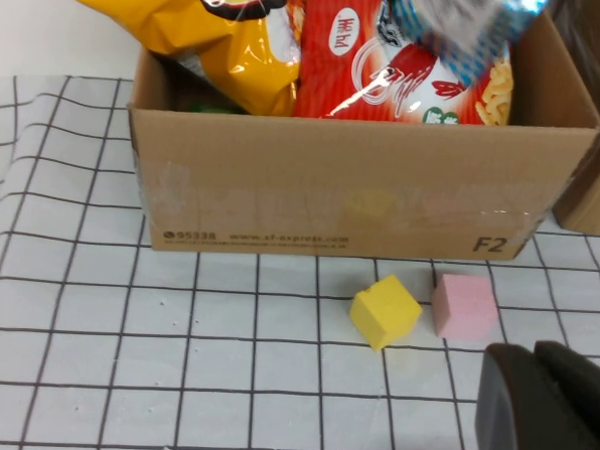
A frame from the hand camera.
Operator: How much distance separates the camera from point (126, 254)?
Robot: 19.1 inches
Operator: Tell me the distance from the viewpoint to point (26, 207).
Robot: 19.7 inches
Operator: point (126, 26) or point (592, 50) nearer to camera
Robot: point (126, 26)
